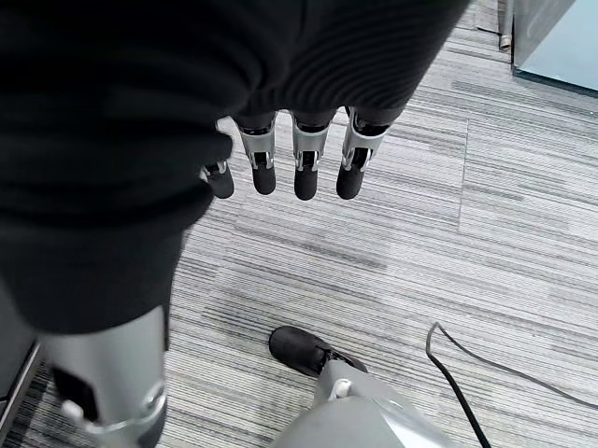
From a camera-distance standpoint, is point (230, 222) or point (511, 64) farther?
point (511, 64)

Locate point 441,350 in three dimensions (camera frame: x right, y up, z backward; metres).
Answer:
(0.293, -0.208, -0.546)

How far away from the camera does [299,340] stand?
1.747ft

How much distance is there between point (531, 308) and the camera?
0.566 m

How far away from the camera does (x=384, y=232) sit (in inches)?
24.34

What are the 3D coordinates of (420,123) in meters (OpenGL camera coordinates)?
(0.327, 0.273, -0.701)

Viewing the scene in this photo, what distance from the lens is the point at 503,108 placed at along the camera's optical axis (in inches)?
28.00

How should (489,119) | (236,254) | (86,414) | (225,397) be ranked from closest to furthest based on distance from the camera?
(86,414) → (225,397) → (236,254) → (489,119)

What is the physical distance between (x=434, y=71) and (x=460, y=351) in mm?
669

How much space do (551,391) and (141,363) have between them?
72.9 centimetres

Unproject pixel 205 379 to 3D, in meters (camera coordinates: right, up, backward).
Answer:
(-0.143, -0.258, -0.539)

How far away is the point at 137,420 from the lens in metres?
0.073

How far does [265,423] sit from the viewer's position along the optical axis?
1.695 ft

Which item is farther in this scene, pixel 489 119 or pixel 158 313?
pixel 489 119

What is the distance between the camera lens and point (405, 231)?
61.9cm

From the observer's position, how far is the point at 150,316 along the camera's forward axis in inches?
2.64

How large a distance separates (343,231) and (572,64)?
2.117 ft

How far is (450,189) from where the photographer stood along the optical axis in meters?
0.649

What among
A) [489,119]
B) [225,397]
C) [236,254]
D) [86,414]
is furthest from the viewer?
[489,119]

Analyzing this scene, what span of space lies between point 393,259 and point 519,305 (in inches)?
9.80

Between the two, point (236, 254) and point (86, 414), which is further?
point (236, 254)

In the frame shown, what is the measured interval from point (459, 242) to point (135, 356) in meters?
0.673

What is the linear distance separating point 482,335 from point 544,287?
168 millimetres
